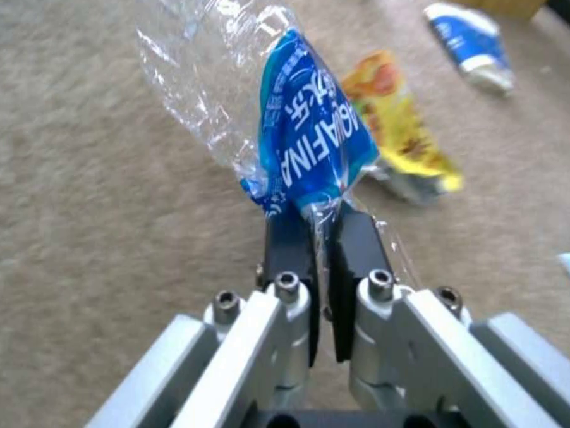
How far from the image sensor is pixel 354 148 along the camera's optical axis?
0.12 metres

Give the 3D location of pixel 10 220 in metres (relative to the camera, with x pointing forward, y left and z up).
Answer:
(0.136, 0.123, -0.002)

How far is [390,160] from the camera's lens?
20.5cm

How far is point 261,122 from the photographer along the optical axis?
0.11 meters

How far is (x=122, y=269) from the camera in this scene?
14.0cm

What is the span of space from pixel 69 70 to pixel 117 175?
0.241 feet

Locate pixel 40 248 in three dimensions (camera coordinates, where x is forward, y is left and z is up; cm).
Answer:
(13.4, 10.8, -1.2)

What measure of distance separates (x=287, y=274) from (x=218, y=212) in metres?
0.09

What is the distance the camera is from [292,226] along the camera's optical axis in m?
0.11

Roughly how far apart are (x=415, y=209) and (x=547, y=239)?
5.26 inches

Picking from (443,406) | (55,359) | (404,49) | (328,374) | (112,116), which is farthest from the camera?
(404,49)

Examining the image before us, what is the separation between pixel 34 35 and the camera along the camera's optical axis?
19.5 cm

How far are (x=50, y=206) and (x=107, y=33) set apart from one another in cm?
12.0

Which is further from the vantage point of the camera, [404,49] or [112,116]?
[404,49]

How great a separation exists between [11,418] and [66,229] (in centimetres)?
6.0

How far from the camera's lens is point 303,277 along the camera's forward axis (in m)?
0.09

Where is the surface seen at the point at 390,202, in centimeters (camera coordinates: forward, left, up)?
(21.5, -7.5, 0.6)

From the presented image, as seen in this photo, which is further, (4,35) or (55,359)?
(4,35)

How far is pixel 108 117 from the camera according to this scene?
180 millimetres

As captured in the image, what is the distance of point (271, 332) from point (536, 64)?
0.65 metres

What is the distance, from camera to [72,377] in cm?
11.5

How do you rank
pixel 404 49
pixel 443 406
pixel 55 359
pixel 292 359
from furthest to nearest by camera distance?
pixel 404 49 > pixel 55 359 > pixel 292 359 > pixel 443 406

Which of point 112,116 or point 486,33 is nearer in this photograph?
point 112,116
